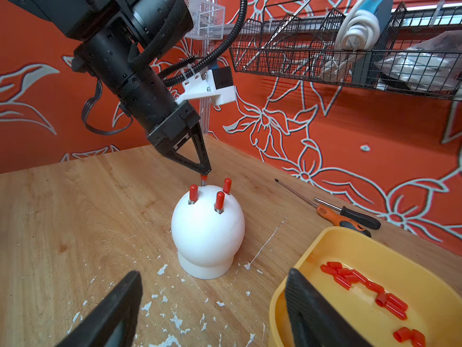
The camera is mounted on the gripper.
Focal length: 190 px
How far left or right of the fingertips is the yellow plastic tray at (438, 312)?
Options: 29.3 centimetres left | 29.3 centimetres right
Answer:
29.3 centimetres right
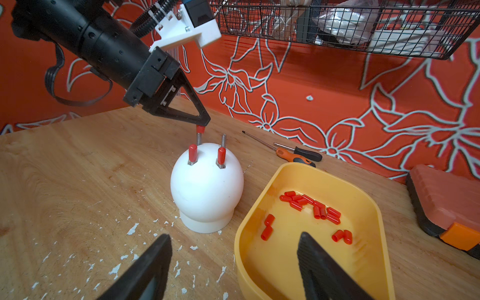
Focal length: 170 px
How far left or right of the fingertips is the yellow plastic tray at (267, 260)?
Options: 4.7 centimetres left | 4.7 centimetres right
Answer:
4.7 centimetres right
